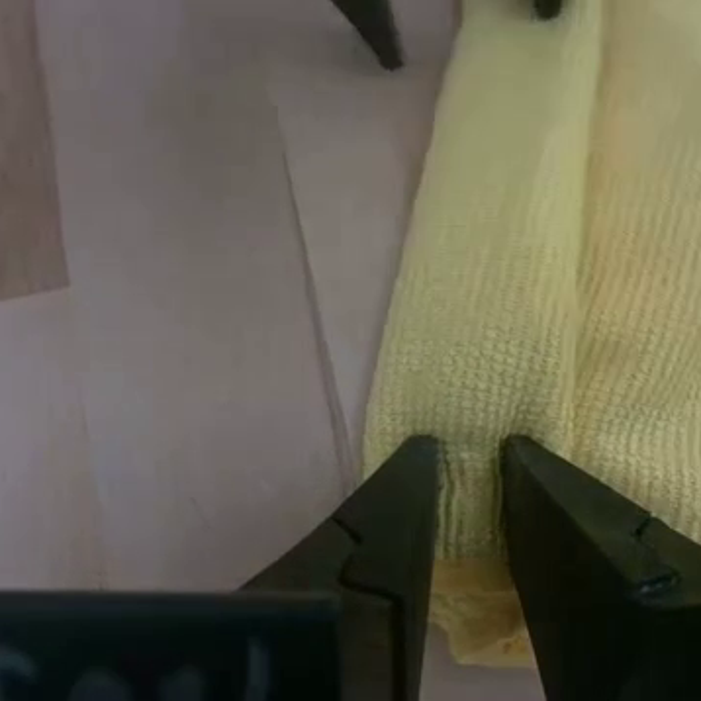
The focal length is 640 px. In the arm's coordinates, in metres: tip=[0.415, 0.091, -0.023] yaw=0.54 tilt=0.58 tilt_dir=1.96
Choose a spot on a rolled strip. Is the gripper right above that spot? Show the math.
Rolled strip: pixel (465, 420)
Spot straight below the gripper: (462, 459)
Error right in the picture ≈ -0.001 m
Error up in the picture ≈ 0.005 m
Picture right, in the arm's axes = (cos(yaw), sin(yaw)) = (cos(0.54), sin(0.54)) = (0.858, 0.514)
Picture up, in the arm's axes = (-sin(yaw), cos(yaw)) = (-0.514, 0.858)
Move = error right * picture right + error up * picture up = -0.001 * (0.858, 0.514) + 0.005 * (-0.514, 0.858) = (-0.003, 0.004) m
New position = tip + move = (0.415, 0.091) + (-0.003, 0.004) = (0.412, 0.095) m
Length of the move = sqrt((-0.003)^2 + 0.004^2) = 0.005 m
Lined up (within 0.02 m)? 0.005 < 0.02, so yes
